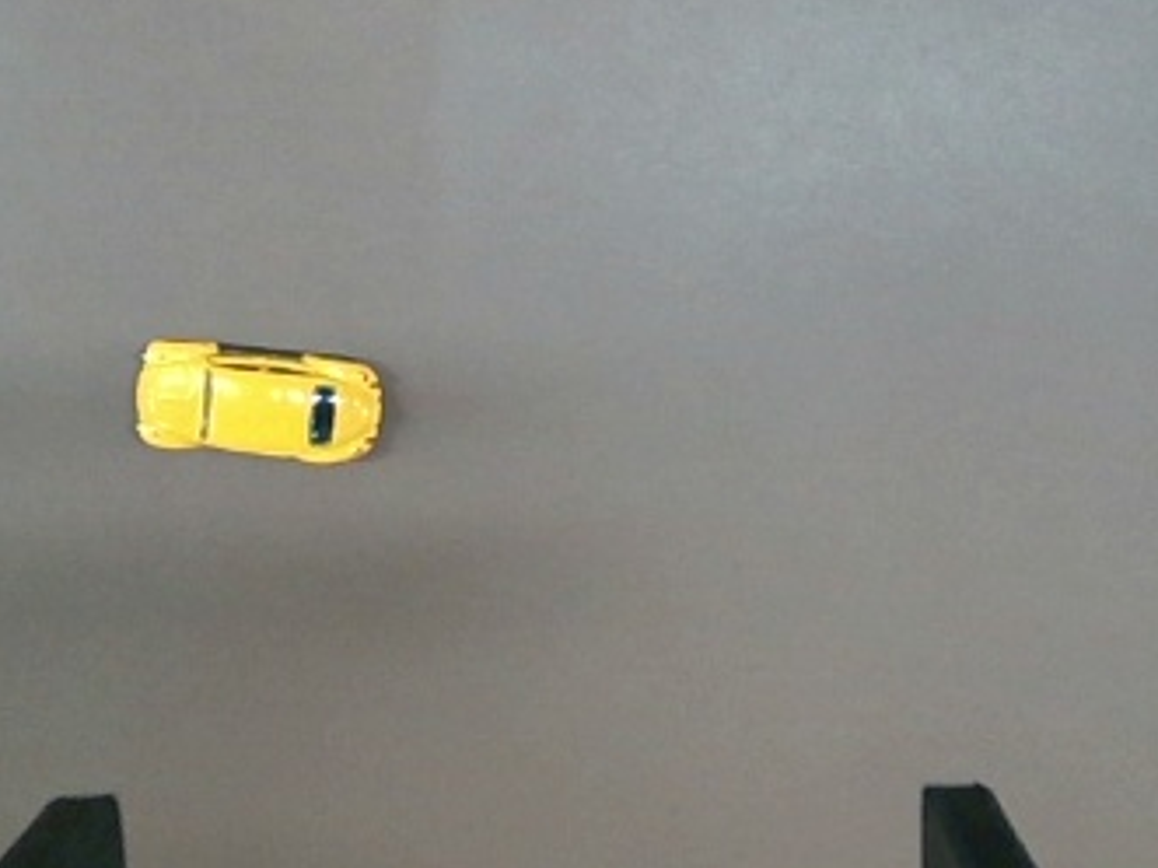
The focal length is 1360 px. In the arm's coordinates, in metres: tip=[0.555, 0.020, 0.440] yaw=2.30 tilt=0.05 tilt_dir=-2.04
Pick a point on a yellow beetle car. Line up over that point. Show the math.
Yellow beetle car: pixel (264, 400)
Going straight down, the gripper lands at: (602, 384)
Offset right in the image ≈ -0.142 m
Offset up in the image ≈ -0.002 m
Image right, in the arm's axes = (cos(yaw), sin(yaw)) = (cos(2.30), sin(2.30)) = (-0.666, 0.746)
Image up, in the arm's axes = (-sin(yaw), cos(yaw)) = (-0.746, -0.666)
Move = offset right × image right + offset up × image up = -0.142 × (-0.666, 0.746) + (-0.002) × (-0.746, -0.666) = (0.096, -0.105) m
New position = tip + move = (0.555, 0.020) + (0.096, -0.105) = (0.651, -0.085) m
Distance to move = √(0.096² + (-0.105)²) = 0.142 m
Lined up to begin with (within 0.02 m)? 0.142 ≥ 0.02, so no
